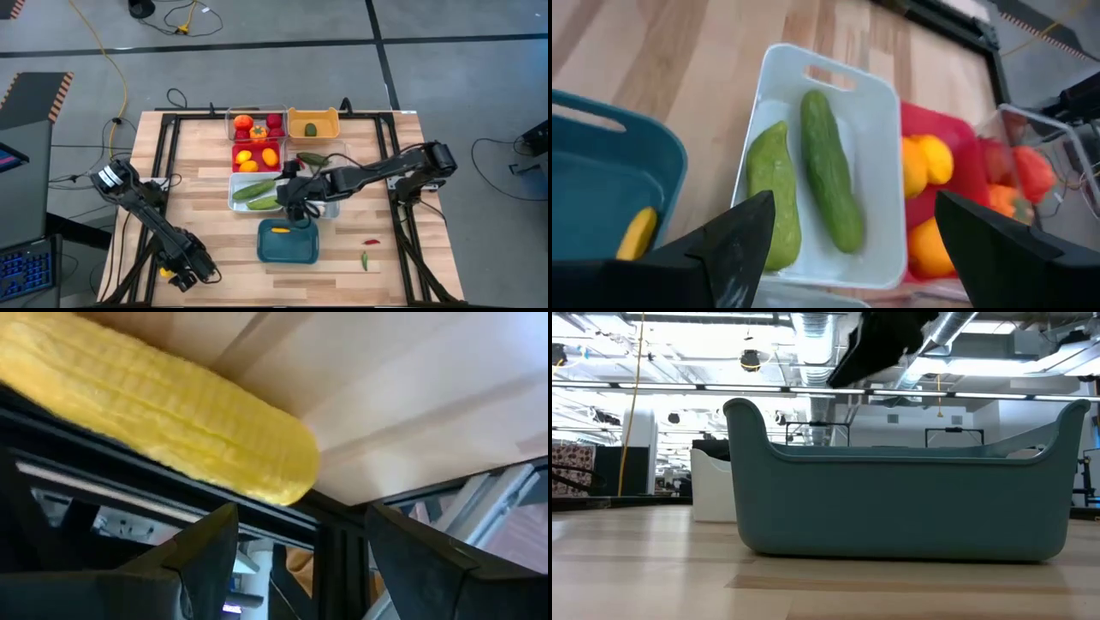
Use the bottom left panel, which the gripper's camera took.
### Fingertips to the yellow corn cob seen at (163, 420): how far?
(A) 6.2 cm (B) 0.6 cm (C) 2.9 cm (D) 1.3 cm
A

